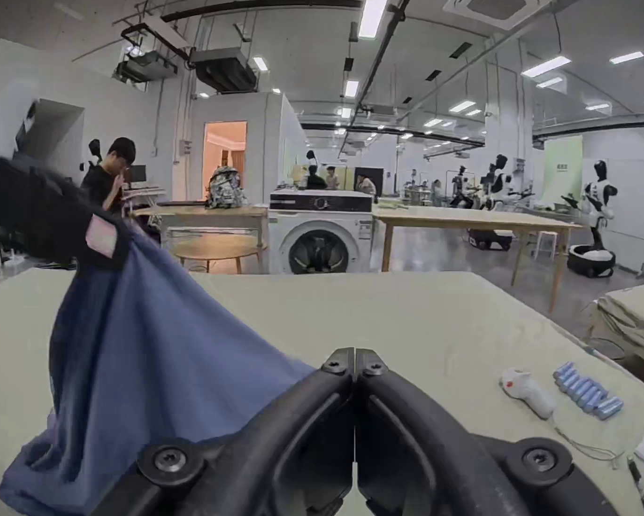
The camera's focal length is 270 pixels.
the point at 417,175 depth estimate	748 cm
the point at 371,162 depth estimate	769 cm
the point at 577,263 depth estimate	238 cm
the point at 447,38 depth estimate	488 cm
